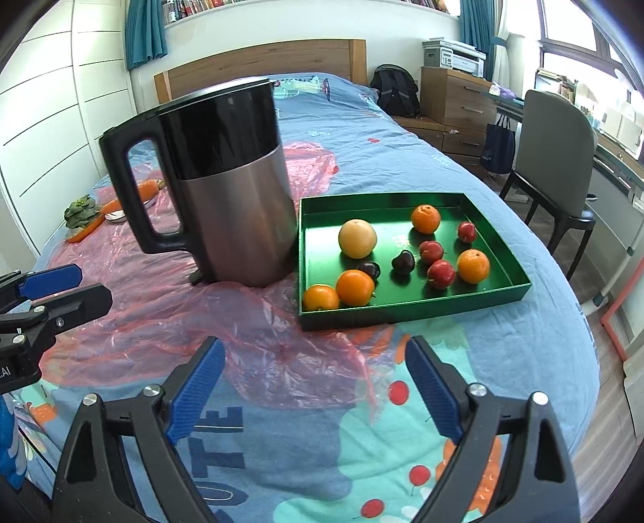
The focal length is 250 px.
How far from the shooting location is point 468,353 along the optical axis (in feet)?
0.689

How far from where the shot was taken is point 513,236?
317 mm

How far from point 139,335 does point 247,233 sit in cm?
19.4

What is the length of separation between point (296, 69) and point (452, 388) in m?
1.862

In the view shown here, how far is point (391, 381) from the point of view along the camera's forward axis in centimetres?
20.0

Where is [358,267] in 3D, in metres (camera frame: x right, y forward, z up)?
(0.052, 0.286, 0.003)

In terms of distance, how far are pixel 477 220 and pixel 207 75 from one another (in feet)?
6.169

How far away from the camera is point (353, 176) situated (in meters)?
0.491

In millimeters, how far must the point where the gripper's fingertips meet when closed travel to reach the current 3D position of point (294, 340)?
115

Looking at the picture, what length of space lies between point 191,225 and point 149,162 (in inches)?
34.67

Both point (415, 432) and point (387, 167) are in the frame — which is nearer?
point (415, 432)

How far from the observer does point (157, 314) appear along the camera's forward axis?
10.58 inches

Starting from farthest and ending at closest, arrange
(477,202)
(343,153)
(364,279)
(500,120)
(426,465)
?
(500,120)
(343,153)
(477,202)
(364,279)
(426,465)

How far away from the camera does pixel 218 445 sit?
0.558 feet

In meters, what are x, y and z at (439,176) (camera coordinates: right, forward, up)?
(0.288, 0.489, 0.216)

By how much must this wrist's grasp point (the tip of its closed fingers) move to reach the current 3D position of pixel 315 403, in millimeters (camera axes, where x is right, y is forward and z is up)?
(0, 62, -78)

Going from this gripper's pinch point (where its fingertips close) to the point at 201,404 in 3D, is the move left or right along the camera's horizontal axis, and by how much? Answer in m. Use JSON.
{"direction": "left", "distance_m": 0.046}

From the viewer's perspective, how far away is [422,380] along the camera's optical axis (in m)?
0.090

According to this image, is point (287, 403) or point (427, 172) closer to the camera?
point (287, 403)

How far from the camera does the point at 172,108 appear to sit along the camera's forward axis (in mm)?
150

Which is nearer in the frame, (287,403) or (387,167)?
(287,403)

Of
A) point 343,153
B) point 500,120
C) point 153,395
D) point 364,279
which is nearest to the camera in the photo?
point 153,395

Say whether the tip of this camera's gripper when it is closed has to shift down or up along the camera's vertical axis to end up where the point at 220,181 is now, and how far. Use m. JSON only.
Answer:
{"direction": "up", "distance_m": 0.118}

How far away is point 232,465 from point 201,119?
0.298 meters

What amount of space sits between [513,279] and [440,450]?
247mm

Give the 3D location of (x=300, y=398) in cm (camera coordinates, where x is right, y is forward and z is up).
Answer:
(-1.2, 19.6, -11.1)

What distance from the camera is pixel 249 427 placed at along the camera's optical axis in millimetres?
181
